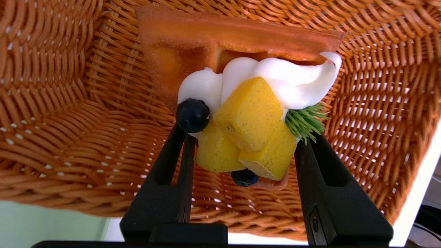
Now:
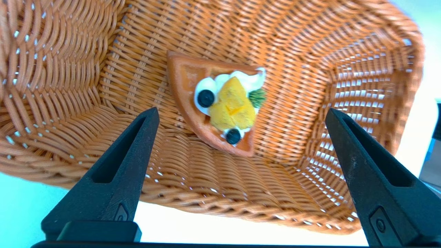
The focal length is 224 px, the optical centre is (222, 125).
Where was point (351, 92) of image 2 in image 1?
[371, 84]
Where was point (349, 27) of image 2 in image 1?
[375, 9]
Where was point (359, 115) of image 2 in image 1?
[380, 111]
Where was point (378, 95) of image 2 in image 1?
[402, 89]
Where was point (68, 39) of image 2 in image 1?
[41, 23]
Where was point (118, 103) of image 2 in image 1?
[107, 98]
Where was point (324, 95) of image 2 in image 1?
[338, 88]
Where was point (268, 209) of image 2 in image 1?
[280, 222]
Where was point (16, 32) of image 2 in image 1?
out of view
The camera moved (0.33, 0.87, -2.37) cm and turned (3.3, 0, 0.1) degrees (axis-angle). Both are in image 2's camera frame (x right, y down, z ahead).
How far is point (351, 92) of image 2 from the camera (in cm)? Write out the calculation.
In image 1: (371, 84)
Lens distortion: small
With the camera's turn undone = (371, 84) rotated by (-3.3, 0, -0.1) degrees = (370, 97)
Disparity in x = 370 - 351 = 19 px
Pixels from centre = 370 - 222 = 148 px
Depth = (focal length * move right - pixels from centre * move ahead) / disparity = (224 * 0.33 - 148 * (-2.37)) / 19 = (73.92 - (-350.76)) / 19 = 424.68 / 19 = 22.4 cm
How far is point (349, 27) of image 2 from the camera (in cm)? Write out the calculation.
In image 1: (375, 9)
Lens distortion: small
With the camera's turn undone = (375, 9) rotated by (-3.3, 0, -0.1) degrees = (371, 25)
Disparity in x = 371 - 349 = 22 px
Pixels from centre = 371 - 222 = 149 px
Depth = (focal length * move right - pixels from centre * move ahead) / disparity = (224 * 0.33 - 149 * (-2.37)) / 22 = (73.92 - (-353.13)) / 22 = 427.05 / 22 = 19.4 cm
